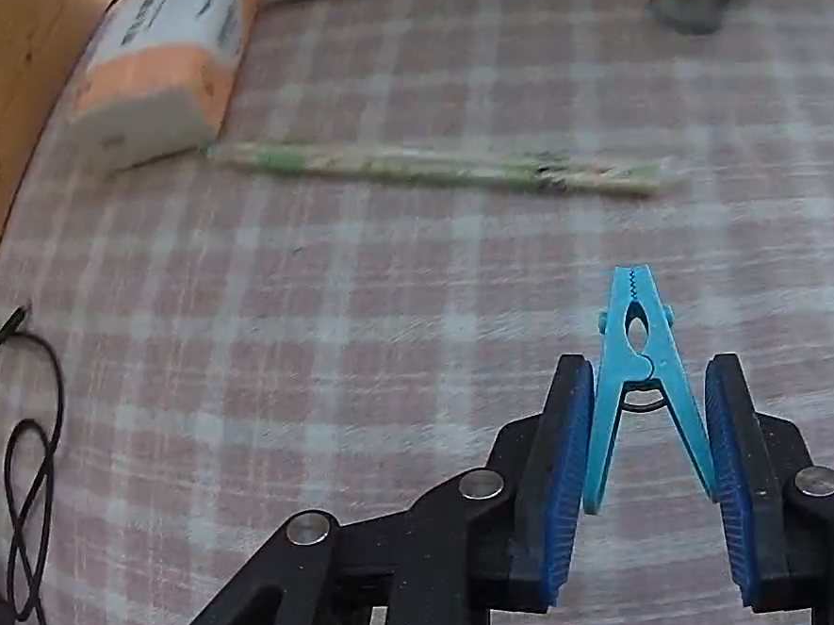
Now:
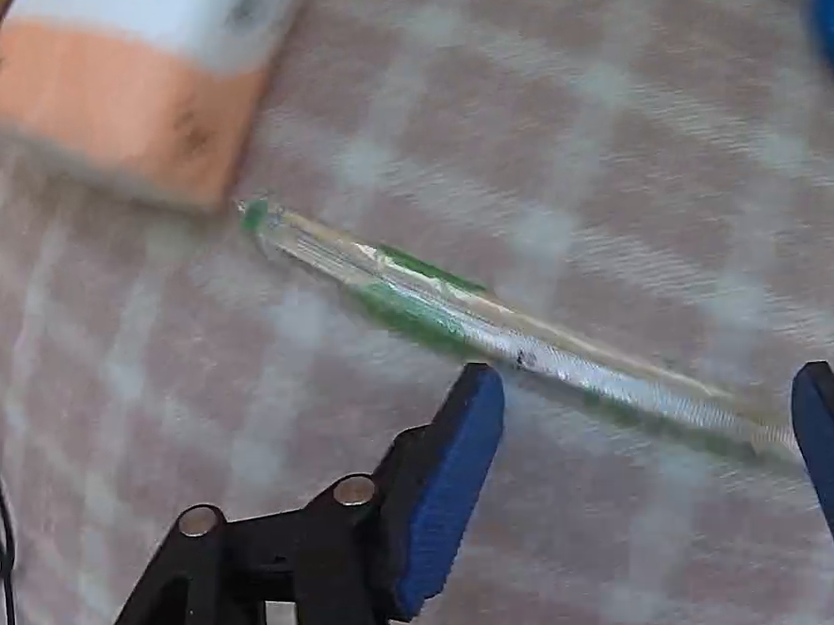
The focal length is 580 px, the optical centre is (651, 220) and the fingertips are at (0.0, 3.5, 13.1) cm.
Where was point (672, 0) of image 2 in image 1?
out of view
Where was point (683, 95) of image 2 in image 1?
[433, 17]
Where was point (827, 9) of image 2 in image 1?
out of view
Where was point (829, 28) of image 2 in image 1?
out of view
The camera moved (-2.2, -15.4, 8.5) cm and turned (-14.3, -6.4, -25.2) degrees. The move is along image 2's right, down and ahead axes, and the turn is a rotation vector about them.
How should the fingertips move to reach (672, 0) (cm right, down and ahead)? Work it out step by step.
Match in image 1: out of view, so can't triangulate
Depth ≈ 14.2 cm
Right of the camera ≈ 0.5 cm
Down from the camera ≈ -5.7 cm
From the fingertips = (right, down, depth) - fingertips = (0.5, -5.7, 14.2) - (0.0, 3.5, 13.1) = (0.5, -9.2, 1.1) cm
Between the fingers? no
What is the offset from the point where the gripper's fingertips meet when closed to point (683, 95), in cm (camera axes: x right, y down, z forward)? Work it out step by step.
Match in image 1: (433, 17)
Lens distortion: too large to triangulate
Depth ≈ 13.6 cm
Right of the camera = (x - centre x) × depth / focal length = (683 - 651) × 13.6 / 580 = 0.8 cm
Down from the camera = (y - centre y) × depth / focal length = (95 - 220) × 13.6 / 580 = -2.9 cm
From the fingertips = (right, down, depth) - fingertips = (0.8, -2.9, 13.6) - (0.0, 3.5, 13.1) = (0.8, -6.4, 0.5) cm
Between the fingers? no
